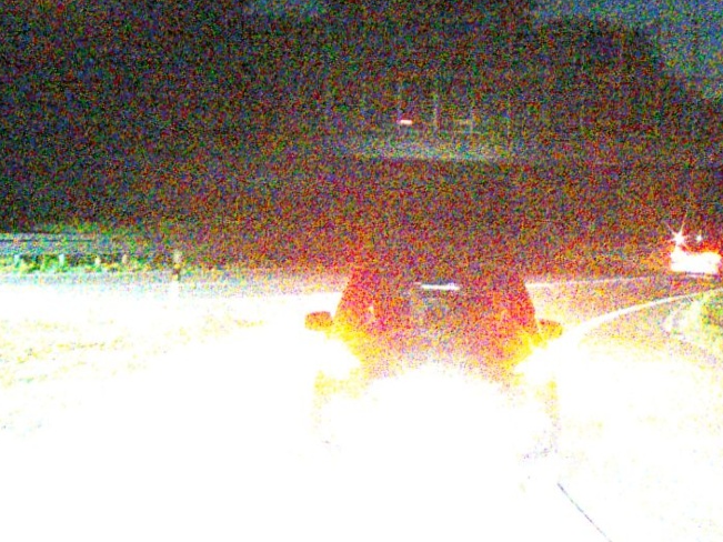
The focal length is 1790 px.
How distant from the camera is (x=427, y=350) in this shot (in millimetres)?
10373

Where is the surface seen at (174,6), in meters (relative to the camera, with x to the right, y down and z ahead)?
(-8.03, -10.87, 77.31)

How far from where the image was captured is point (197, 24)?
7889 centimetres

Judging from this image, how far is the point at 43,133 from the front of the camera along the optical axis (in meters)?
70.6

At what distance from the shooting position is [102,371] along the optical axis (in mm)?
19040

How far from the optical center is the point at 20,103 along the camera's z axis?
75.2 metres

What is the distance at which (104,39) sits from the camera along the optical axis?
75.5 meters

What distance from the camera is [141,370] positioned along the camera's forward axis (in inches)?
744

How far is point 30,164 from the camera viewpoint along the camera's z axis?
79701mm

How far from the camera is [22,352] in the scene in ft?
71.3
